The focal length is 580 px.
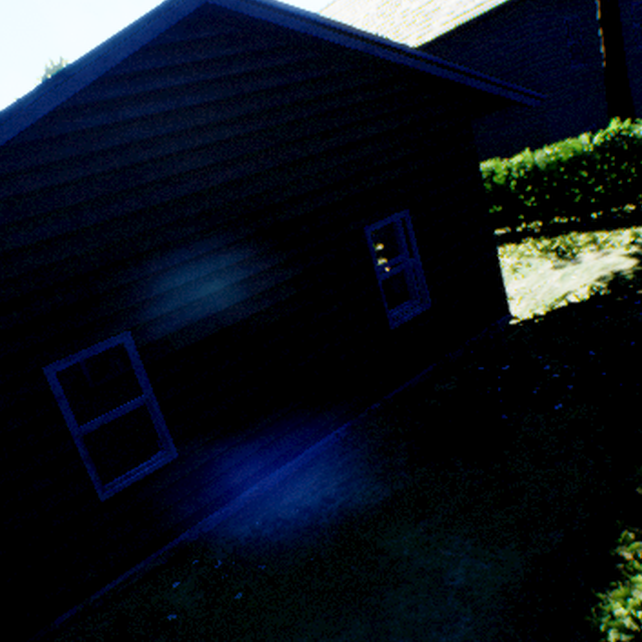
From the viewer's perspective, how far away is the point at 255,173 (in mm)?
7464

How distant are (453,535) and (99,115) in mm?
5352

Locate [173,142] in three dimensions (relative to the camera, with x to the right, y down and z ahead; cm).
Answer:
(-172, -202, 668)

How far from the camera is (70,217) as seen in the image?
19.0 ft

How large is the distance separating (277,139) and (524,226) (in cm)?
1001

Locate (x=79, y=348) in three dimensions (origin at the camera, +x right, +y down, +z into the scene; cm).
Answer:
(-256, 29, 580)

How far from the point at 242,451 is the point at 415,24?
2022cm

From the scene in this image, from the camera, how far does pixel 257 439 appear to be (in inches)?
289

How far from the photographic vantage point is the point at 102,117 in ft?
20.0

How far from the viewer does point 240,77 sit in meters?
7.36

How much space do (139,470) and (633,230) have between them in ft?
36.0

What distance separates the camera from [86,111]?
19.6ft

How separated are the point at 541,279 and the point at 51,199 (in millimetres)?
9577

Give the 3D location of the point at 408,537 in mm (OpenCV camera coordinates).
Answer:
(710, 1847, 4958)

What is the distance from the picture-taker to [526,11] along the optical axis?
19.5 m

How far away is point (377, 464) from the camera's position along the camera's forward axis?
6.45m

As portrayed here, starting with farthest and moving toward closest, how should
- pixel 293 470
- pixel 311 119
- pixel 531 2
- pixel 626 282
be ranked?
1. pixel 531 2
2. pixel 626 282
3. pixel 311 119
4. pixel 293 470

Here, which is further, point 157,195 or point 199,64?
point 199,64

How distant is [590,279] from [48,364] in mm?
9207

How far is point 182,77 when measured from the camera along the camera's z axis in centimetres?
679

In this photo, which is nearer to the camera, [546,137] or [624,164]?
[624,164]

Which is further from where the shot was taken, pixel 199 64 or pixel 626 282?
pixel 626 282

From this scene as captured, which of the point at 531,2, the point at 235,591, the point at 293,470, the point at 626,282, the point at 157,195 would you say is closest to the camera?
the point at 235,591
